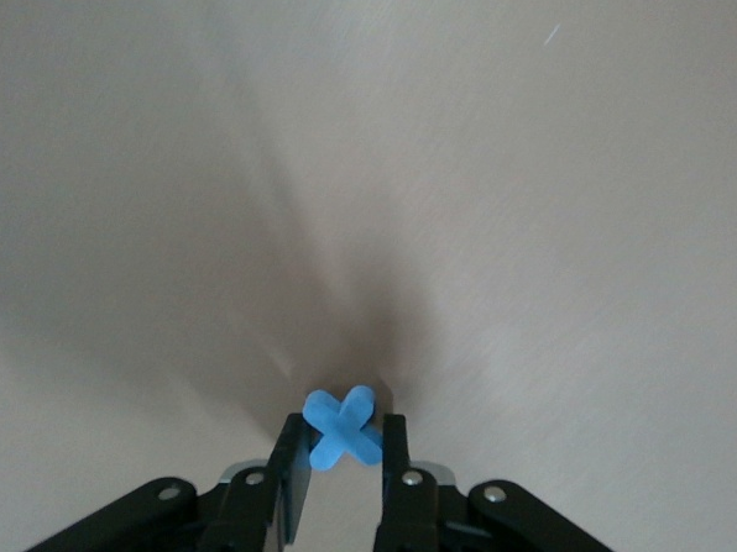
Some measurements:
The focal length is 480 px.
Give the pixel coordinates of a cross. 343,426
Does point 298,369 sit beyond the 3 in mark from the camera? Write 1 for yes and 0 for no. 1
I'd like the distance from the camera to point 594,492. 6.7 in
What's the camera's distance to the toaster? toaster not found
